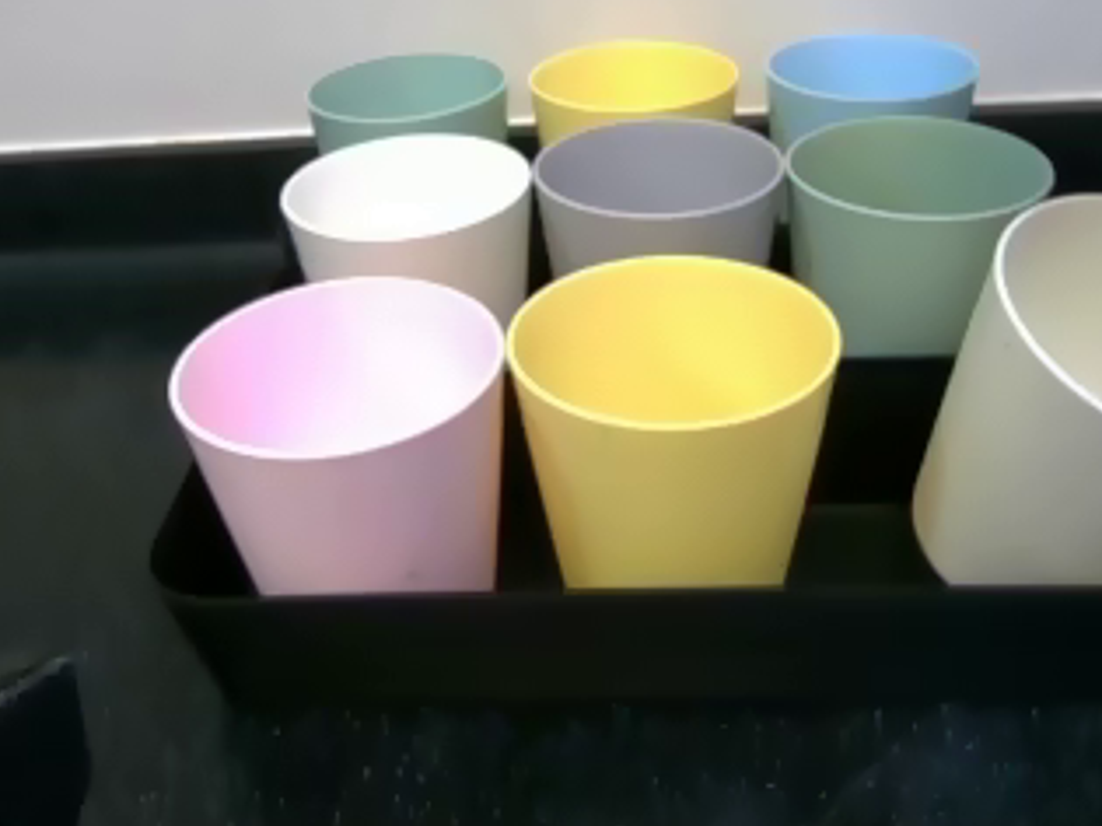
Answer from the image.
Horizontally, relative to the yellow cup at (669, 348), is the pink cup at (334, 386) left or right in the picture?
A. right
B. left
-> B
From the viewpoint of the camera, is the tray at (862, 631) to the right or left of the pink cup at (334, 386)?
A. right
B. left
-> A
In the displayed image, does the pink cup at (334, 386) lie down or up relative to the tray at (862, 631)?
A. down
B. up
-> B
